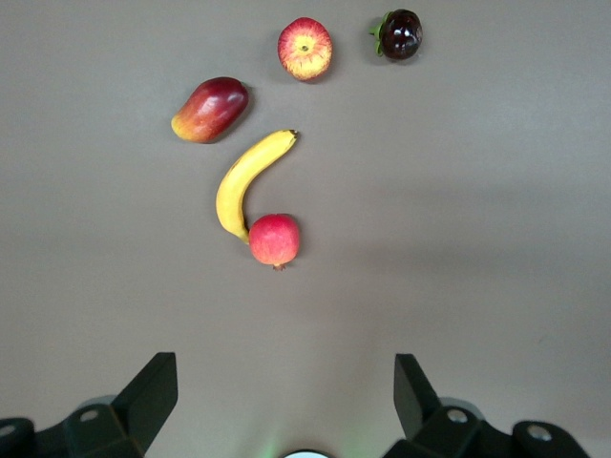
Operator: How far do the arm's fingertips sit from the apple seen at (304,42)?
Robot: 44.2cm
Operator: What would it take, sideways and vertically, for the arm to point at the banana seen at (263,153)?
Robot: 5.6cm to the left; 14.5cm up
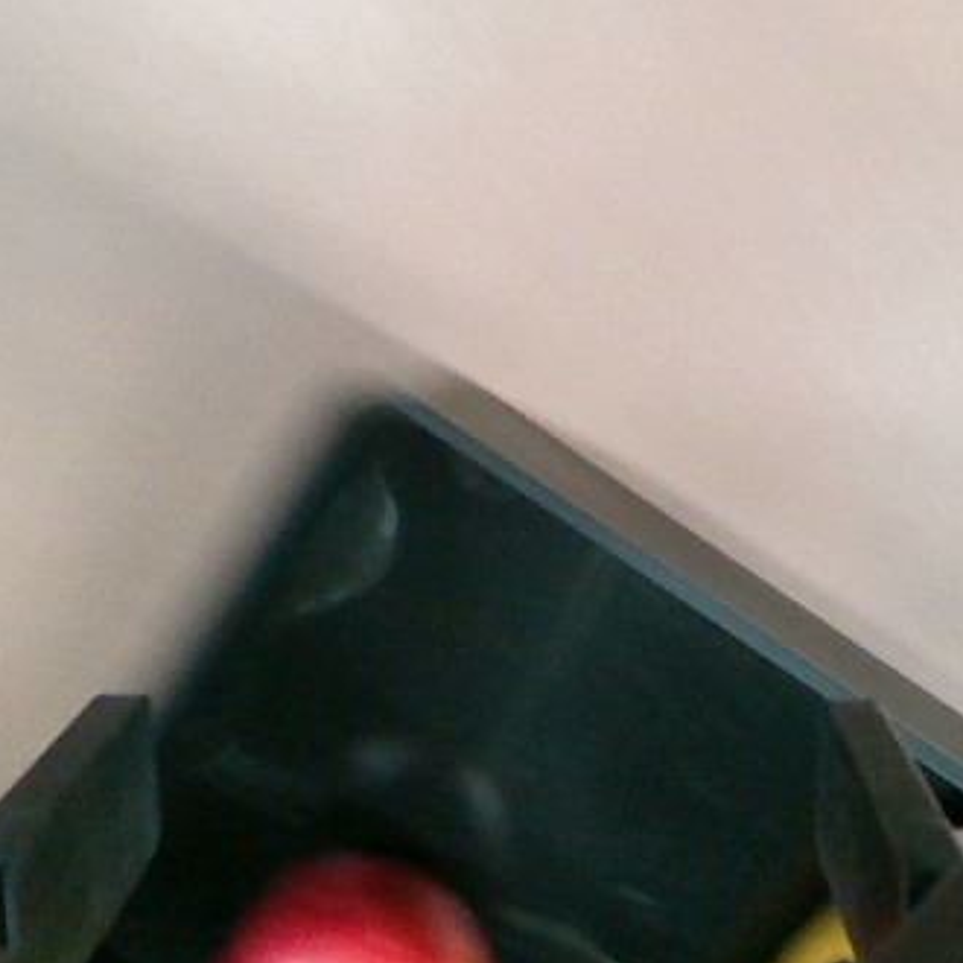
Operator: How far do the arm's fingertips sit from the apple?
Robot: 17.0cm
